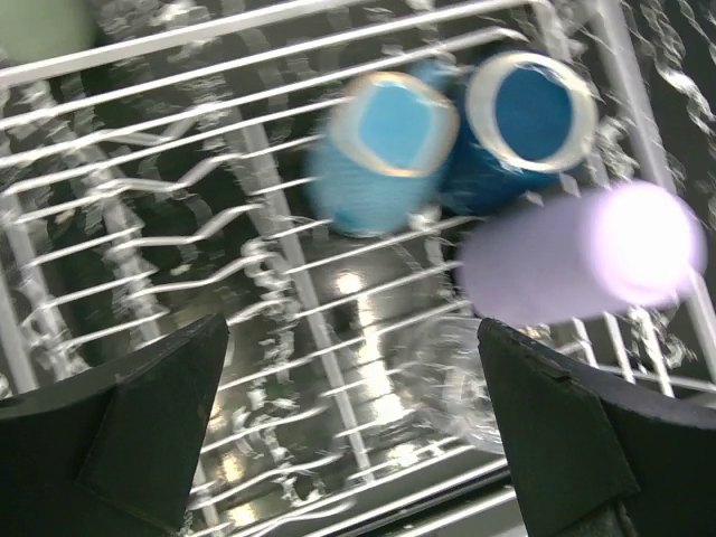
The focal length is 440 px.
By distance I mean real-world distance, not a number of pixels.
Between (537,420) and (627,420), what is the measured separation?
0.115ft

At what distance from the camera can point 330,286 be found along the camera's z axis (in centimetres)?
33.4

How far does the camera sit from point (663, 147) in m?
0.375

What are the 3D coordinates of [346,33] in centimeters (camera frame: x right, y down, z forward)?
(-1.1, -18.9, 34.2)

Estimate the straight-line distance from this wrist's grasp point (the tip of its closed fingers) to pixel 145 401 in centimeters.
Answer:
7.2

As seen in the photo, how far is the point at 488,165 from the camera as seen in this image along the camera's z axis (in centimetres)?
24.8

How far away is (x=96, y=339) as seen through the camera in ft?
1.020

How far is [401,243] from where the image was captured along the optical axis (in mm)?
342

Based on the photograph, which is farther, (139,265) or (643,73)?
(643,73)

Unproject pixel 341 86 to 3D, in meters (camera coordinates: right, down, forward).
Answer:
(-0.014, -0.145, 0.340)

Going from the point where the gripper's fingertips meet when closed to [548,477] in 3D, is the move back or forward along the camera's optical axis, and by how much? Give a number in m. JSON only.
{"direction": "back", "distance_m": 0.053}

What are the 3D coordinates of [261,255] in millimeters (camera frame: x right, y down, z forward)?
(-74, -13, 328)

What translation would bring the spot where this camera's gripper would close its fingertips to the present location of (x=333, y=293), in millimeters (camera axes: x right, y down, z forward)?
(-18, -3, 185)

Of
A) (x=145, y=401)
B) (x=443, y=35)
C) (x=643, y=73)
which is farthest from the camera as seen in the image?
(x=643, y=73)

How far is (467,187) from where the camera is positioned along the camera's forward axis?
283 mm

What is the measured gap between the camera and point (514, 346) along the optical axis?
0.119m

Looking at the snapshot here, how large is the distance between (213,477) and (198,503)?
0.021 m

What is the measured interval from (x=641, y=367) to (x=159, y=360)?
1.292 ft

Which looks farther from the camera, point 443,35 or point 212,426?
point 443,35

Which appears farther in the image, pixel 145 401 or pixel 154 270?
pixel 154 270

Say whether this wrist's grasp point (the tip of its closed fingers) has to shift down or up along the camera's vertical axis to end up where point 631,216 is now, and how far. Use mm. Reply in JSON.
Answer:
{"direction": "up", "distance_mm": 46}

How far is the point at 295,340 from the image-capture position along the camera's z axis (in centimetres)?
32.9

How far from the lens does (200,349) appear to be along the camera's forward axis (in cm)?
12.4

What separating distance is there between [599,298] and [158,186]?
0.296 metres

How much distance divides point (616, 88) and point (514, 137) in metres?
0.201

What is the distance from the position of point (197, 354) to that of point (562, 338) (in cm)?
31.7

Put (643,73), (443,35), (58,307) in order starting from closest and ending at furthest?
(58,307)
(443,35)
(643,73)
